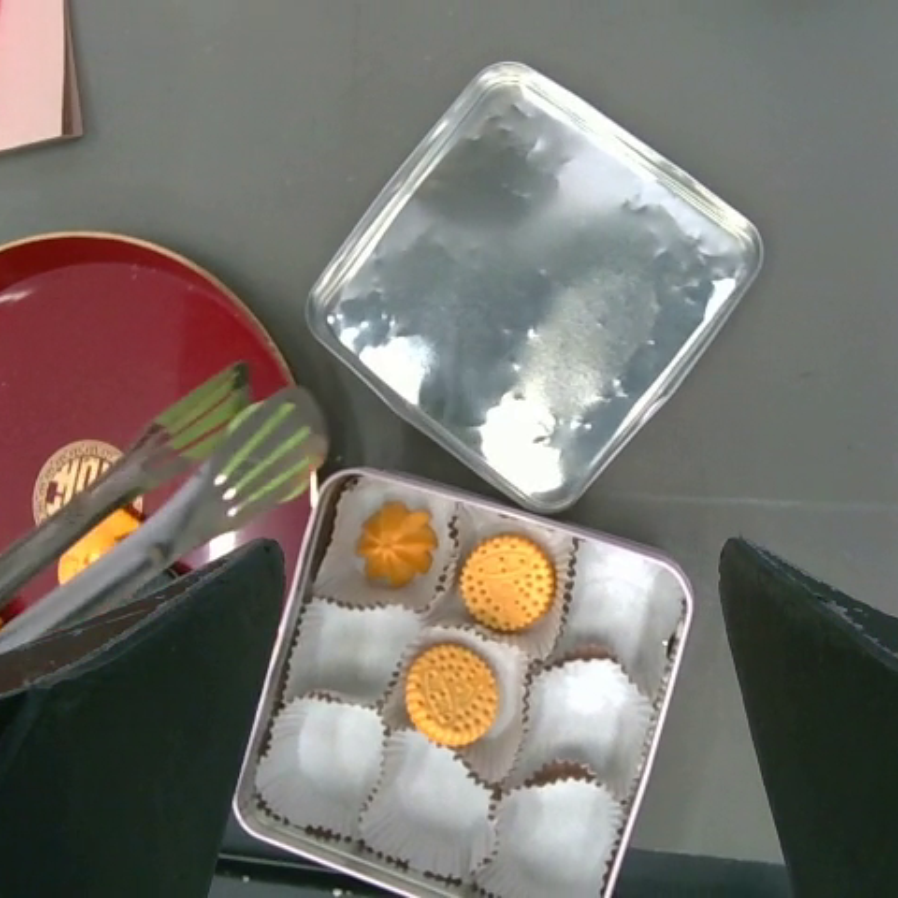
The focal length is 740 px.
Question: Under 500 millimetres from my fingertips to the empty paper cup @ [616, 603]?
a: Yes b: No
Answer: a

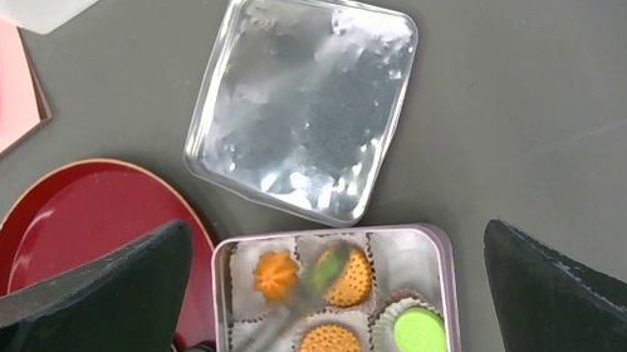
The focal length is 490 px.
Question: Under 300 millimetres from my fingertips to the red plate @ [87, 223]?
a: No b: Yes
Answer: a

